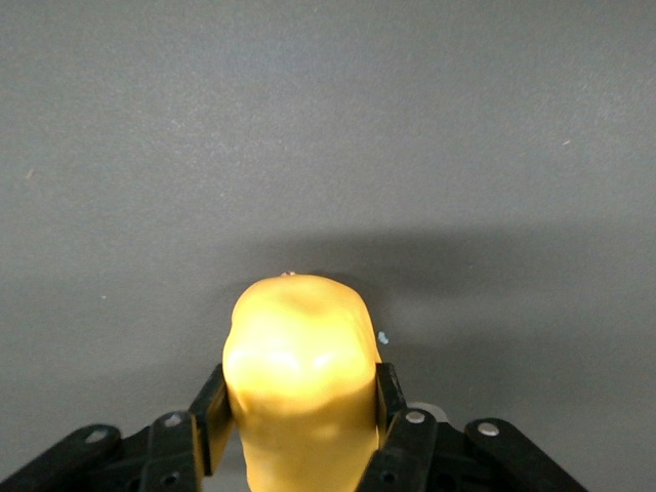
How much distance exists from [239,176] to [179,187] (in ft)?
0.087

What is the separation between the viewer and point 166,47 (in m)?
0.167

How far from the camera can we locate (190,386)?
7.32 inches

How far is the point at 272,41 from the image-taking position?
0.167 m

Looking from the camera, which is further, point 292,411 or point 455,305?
point 455,305

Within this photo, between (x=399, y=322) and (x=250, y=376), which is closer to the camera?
(x=250, y=376)

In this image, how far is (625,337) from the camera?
186mm

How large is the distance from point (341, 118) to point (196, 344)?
12.2 centimetres

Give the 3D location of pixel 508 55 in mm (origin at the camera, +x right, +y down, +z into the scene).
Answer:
(76, -84, 169)

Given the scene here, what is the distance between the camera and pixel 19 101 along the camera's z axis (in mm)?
169

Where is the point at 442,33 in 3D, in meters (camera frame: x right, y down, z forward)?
(0.047, -0.092, 0.168)

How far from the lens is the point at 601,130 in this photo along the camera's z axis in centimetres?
17.4

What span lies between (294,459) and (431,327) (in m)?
0.084

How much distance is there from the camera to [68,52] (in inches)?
6.56

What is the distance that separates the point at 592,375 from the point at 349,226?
13.7 centimetres

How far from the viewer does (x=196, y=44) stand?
0.167 metres

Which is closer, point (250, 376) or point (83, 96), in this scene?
point (250, 376)

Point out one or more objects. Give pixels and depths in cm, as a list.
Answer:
- yellow-tan potato (299, 370): 13.0 cm
